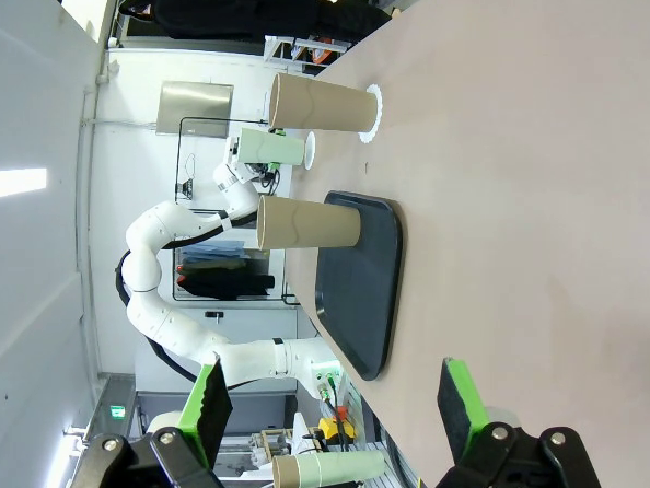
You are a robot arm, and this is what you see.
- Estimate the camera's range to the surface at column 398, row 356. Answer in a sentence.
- Along the camera's viewing axis, the surface at column 398, row 356 is 49.2 cm out.
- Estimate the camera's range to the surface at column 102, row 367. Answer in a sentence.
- Along the camera's viewing axis, the surface at column 102, row 367 is 411.2 cm out.
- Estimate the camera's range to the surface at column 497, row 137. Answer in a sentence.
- Along the camera's viewing axis, the surface at column 497, row 137 is 33.0 cm out.
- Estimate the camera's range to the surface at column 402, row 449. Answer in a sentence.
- Along the camera's viewing axis, the surface at column 402, row 449 is 45.6 cm out.
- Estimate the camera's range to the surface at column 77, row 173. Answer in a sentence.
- Along the camera's viewing axis, the surface at column 77, row 173 is 337.1 cm out.
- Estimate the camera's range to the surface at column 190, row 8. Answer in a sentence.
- Along the camera's viewing axis, the surface at column 190, row 8 is 186.4 cm out.
